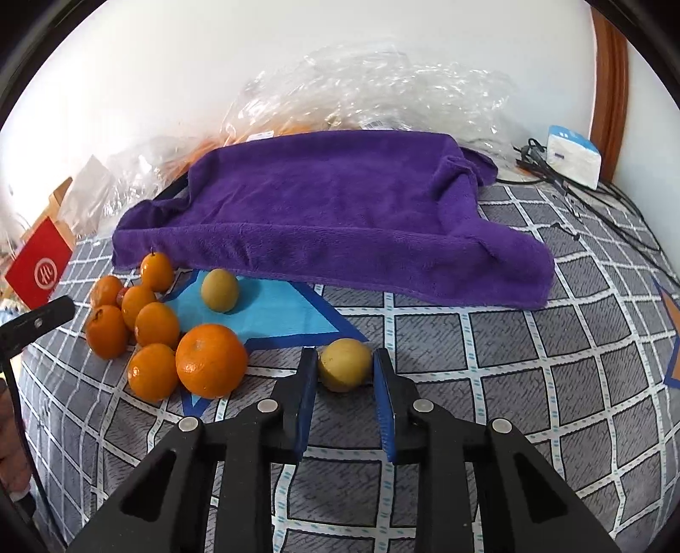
### How far off is point (x=480, y=268) from the purple towel at (x=340, y=209) (inches)?
around 4.9 inches

### Measure the straight-line distance from point (x=317, y=129) to point (x=447, y=256). I need it in inches.
around 12.2 inches

### Tell me the depth offset from point (x=282, y=447) to point (x=361, y=368). I need it in inches.
around 1.8 inches

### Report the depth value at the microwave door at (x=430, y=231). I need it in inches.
microwave door not visible

### How far away from the viewer does the yellow-green fruit at (x=219, y=290) sit (inches)?
around 5.8 inches

